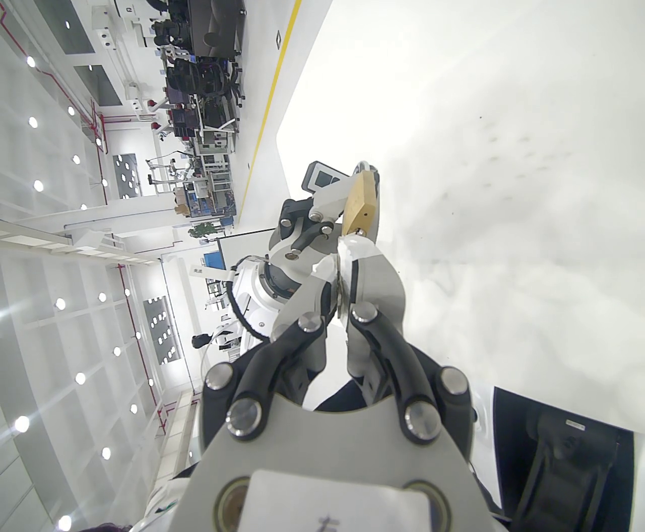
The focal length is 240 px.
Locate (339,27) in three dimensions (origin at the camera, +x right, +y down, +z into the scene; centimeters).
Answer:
(1.4, -36.1, 36.3)

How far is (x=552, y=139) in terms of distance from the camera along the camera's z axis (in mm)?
181

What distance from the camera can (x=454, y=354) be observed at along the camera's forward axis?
1.080 feet

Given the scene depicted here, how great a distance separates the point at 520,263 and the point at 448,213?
3.44 inches

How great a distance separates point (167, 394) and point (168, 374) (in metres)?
0.495

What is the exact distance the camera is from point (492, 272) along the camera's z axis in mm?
252

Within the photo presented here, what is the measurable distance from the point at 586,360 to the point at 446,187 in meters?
0.203

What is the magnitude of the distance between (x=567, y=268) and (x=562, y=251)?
1.5 centimetres

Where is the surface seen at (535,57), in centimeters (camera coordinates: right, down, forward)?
(15.7, -15.5, 17.3)

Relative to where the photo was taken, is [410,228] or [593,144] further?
[410,228]

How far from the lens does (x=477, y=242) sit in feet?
0.848

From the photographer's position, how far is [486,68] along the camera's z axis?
206 mm

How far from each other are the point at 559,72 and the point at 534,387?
0.285 meters

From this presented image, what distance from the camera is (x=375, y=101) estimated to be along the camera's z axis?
336 millimetres

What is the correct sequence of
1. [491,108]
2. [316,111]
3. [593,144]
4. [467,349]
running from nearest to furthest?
[593,144] < [491,108] < [467,349] < [316,111]

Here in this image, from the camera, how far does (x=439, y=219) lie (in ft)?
0.958

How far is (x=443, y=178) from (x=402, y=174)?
65mm

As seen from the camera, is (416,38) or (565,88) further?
(416,38)

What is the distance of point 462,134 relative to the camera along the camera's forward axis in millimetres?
242

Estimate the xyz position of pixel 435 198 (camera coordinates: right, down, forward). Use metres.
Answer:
(0.126, -0.071, 0.290)

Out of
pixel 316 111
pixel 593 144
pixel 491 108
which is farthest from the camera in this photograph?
pixel 316 111

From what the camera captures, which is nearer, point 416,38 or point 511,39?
point 511,39

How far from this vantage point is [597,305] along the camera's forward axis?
7.13 inches
